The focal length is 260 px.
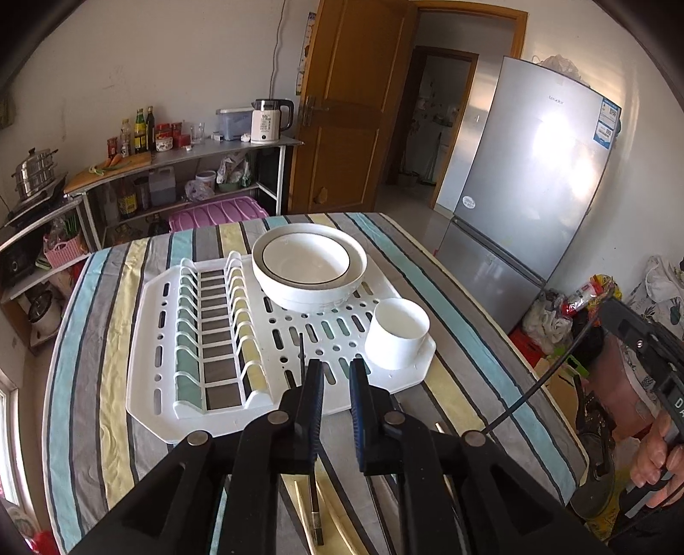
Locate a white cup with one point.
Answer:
(399,333)

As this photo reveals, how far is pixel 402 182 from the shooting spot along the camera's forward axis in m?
3.272

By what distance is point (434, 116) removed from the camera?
2972 mm

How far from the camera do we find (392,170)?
309.8 cm

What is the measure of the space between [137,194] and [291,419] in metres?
1.579

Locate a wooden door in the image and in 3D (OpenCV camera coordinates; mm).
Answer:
[342,107], at (22, -1150, 1272)

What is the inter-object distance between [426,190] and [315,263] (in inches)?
137.85

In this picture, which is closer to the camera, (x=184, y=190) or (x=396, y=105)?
(x=184, y=190)

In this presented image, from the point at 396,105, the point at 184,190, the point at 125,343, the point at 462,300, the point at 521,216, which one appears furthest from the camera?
the point at 396,105

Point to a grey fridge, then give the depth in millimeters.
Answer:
[526, 192], 707 millimeters

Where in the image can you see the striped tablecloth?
(86,342)

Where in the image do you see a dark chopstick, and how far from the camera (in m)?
(301, 350), 0.301 m

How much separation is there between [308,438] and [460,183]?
119.80 inches

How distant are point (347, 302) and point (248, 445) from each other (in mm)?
337

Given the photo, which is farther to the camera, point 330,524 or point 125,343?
point 125,343

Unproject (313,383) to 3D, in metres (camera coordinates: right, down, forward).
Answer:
(-0.010, 0.033, 0.099)

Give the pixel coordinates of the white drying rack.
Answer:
(171,406)

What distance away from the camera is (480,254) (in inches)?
37.56

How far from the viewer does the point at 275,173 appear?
4.448 ft

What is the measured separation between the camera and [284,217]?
0.564 meters

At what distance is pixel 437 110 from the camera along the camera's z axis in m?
2.905

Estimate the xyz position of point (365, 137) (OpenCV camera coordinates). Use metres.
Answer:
(0.182, -1.099, 1.544)

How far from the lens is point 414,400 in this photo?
298mm
